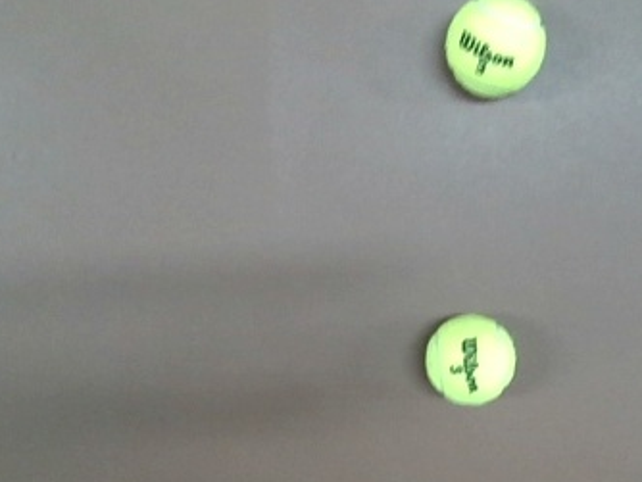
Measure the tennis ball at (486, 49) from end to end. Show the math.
Physical span ≈ 6.8 cm
Edge pixels: (450, 67), (541, 22)
Span in pixels = √((541 − 450)² + (67 − 22)²) = 102 px
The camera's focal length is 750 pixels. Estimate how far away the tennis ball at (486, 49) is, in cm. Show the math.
Distance = focal length × physical span / span in pixels = 750 × 6.8 / 102 = 50.0 cm
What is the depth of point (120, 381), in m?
0.62
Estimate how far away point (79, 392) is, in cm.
62.5
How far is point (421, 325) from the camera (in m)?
0.60
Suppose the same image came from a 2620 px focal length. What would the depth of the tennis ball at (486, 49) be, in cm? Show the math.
Distance = focal length × physical span / span in pixels = 2620 × 6.8 / 102 = 174.7 cm
